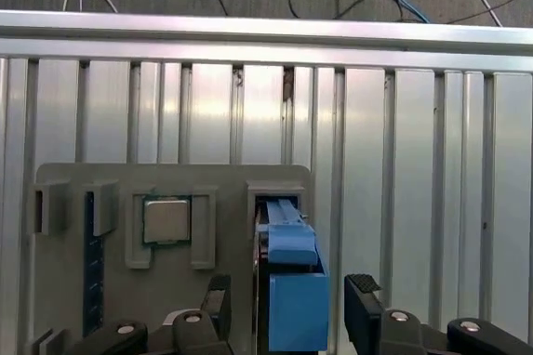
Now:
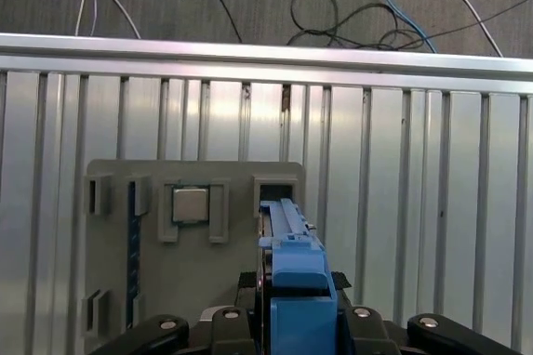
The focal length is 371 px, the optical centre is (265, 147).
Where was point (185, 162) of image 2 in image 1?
[161, 165]
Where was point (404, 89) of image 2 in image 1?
[436, 71]
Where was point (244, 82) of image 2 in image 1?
[235, 65]
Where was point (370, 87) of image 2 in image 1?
[394, 69]
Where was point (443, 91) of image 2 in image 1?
[484, 72]
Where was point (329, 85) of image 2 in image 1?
[342, 67]
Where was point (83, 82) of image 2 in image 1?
[32, 68]
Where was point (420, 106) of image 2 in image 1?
[457, 92]
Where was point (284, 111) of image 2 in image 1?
[286, 100]
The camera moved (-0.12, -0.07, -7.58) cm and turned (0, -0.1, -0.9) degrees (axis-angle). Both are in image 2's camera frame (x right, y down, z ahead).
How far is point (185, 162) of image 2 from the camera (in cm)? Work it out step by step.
Same point in image 1: (161, 165)
Lens distortion: small
With the camera's turn undone = (161, 165) rotated by (0, 0.1, 0.9) degrees = (161, 163)
Disparity in x = 161 - 185 = -24 px
Pixels from centre = 161 - 265 = -104 px
Depth = (focal length · move right - pixels from centre · move ahead) / disparity = (371 · (-0.12) - (-104) · (-7.58)) / (-24) = (-44.52 - 788.32) / (-24) = -832.84 / (-24) = 34.7 cm
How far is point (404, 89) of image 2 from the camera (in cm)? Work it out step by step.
Same point in image 1: (436, 71)
Lens distortion: small
With the camera's turn undone = (436, 71) rotated by (0, 0.1, 0.9) degrees = (438, 74)
Disparity in x = 438 - 404 = 34 px
Pixels from centre = 438 - 265 = 173 px
Depth = (focal length · move right - pixels from centre · move ahead) / disparity = (371 · (-0.12) - 173 · (-7.58)) / 34 = (-44.52 - (-1311.34)) / 34 = 1266.82 / 34 = 37.3 cm
